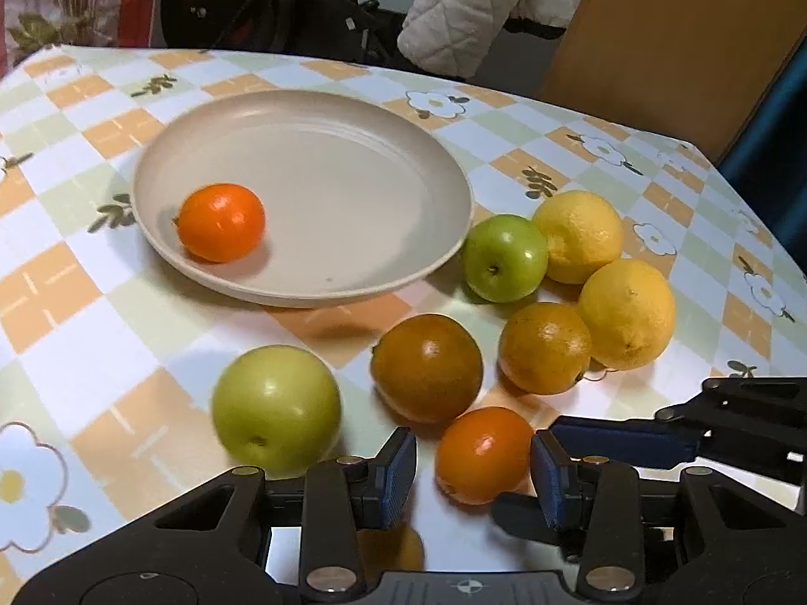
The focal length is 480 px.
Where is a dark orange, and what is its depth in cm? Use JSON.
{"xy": [426, 367], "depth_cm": 17.6}
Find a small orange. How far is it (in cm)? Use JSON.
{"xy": [484, 455], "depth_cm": 16.1}
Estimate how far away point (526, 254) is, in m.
0.236
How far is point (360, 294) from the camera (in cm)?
19.9
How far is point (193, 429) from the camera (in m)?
0.161
